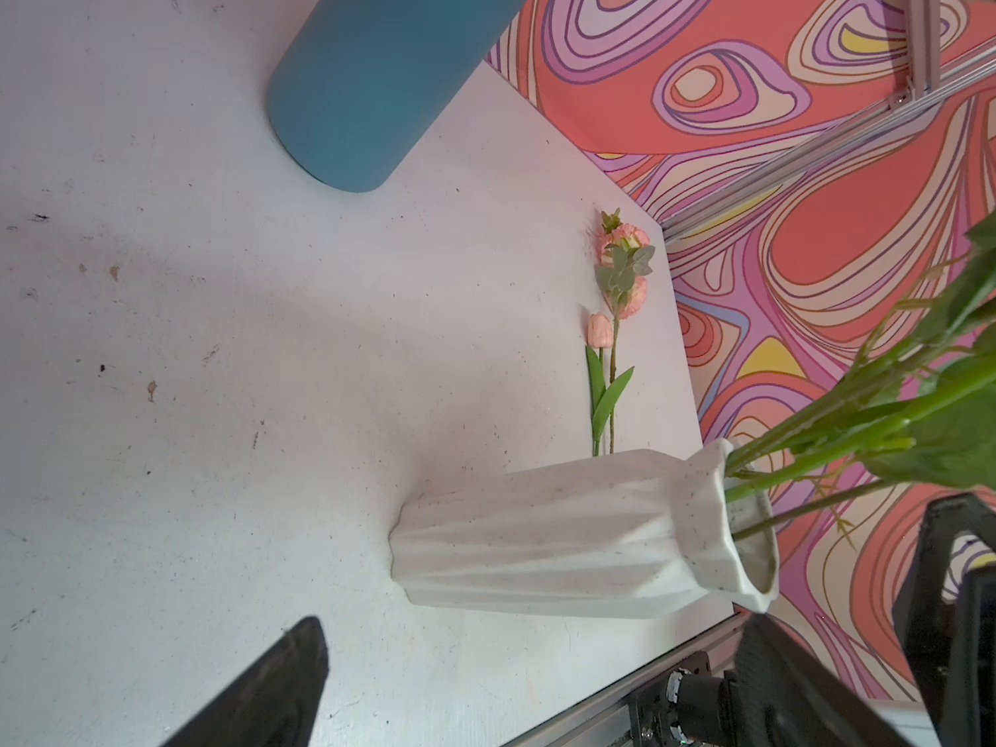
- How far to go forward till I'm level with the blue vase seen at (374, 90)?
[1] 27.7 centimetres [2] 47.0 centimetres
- 1
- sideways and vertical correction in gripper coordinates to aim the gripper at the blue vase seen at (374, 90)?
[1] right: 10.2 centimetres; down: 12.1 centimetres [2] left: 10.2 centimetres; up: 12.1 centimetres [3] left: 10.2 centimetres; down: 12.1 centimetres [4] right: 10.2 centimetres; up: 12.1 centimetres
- 2
